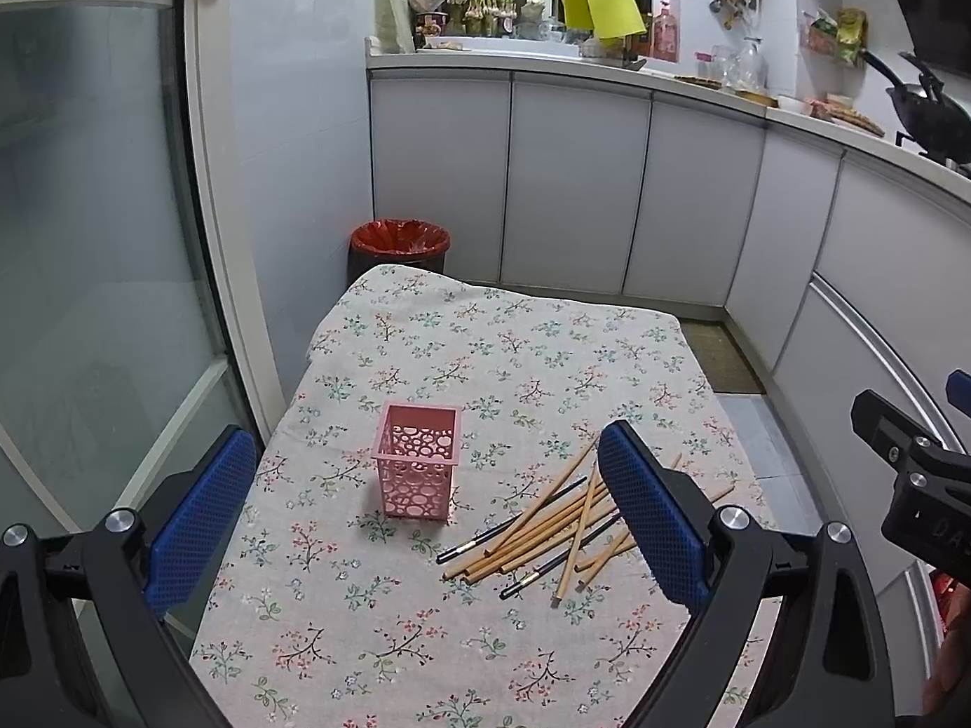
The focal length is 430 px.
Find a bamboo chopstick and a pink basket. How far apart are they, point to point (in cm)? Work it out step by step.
Bamboo chopstick: pixel (577, 461), depth ~ 46.1 cm
Pink basket: pixel (418, 440), depth ~ 43.5 cm
Offset across the image ~ 18.9 cm
Depth offset = 46.1 - 43.5 = 2.6 cm
Distance = sqrt(offset across the image**2 + depth offset**2) = sqrt(18.9**2 + 2.6**2) = 19.1 cm
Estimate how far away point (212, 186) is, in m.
0.353
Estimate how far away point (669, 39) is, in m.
1.271
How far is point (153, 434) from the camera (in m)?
0.312
